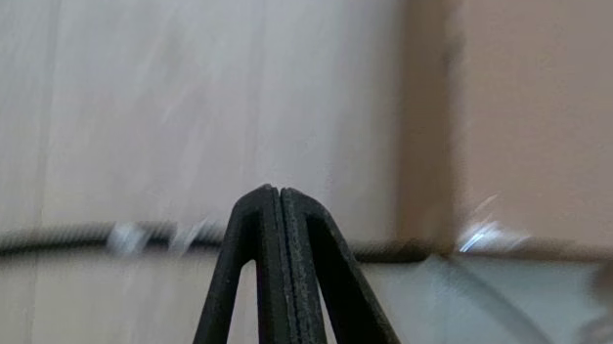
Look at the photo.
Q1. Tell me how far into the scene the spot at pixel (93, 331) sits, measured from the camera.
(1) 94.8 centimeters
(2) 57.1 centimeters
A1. 2

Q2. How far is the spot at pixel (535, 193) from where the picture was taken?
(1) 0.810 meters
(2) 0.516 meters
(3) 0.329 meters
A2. 2

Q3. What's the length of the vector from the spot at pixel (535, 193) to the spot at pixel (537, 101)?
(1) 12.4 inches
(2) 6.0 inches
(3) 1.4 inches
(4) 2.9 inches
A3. 4

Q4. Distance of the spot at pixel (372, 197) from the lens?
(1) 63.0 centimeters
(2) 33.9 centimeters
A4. 1

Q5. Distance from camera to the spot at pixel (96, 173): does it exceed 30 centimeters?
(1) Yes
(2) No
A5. 1

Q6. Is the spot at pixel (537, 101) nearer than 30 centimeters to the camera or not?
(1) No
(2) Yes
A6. 1

